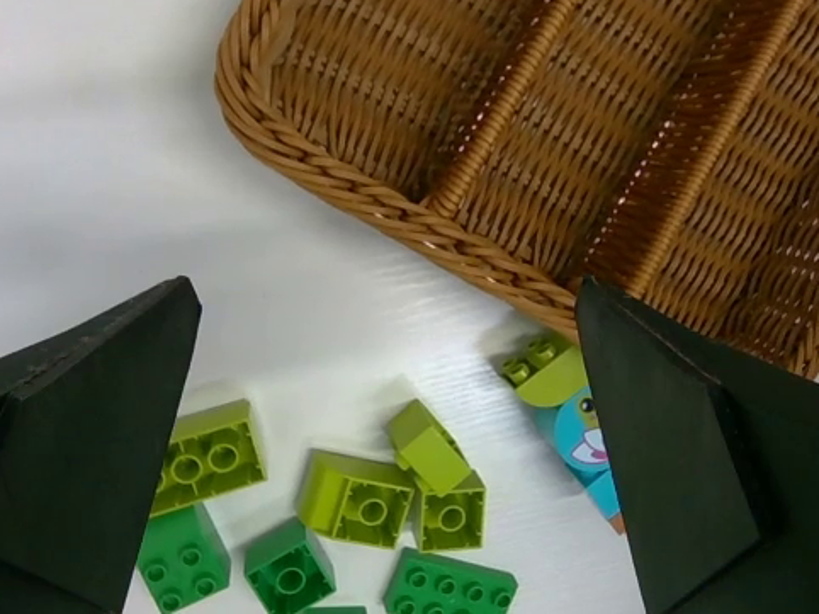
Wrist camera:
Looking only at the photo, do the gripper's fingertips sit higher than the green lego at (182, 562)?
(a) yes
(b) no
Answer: a
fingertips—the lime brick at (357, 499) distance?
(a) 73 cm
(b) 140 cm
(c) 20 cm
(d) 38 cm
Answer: c
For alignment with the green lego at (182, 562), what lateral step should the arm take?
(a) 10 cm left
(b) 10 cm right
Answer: a
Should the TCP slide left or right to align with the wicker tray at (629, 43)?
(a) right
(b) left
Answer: a
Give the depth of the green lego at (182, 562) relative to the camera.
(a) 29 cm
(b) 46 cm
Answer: a
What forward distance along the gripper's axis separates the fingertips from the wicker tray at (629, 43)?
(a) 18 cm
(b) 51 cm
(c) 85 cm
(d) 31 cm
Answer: a
